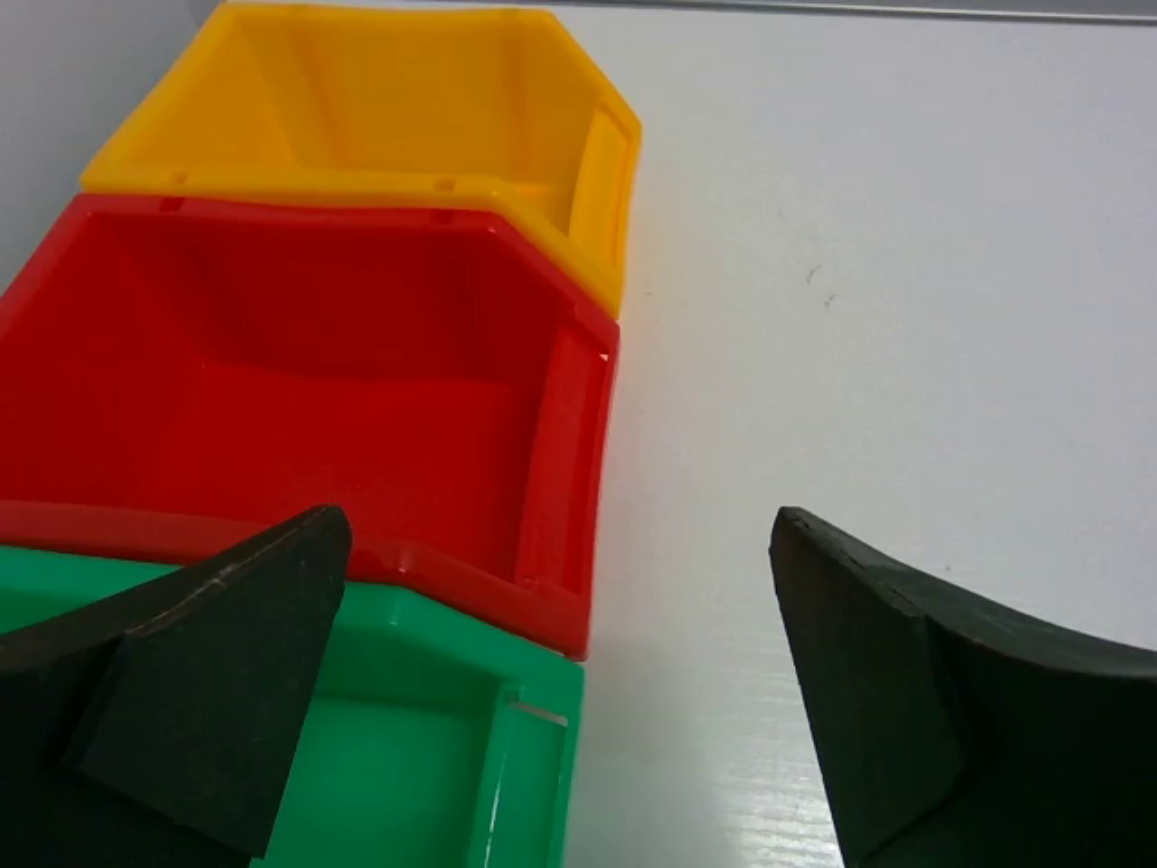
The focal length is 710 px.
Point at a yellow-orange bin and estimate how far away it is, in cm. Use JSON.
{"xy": [479, 109], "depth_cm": 31.4}
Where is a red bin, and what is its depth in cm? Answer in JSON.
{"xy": [223, 366], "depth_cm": 28.2}
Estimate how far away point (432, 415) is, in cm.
27.0
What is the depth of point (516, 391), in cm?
27.4
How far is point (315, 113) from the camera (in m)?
0.324
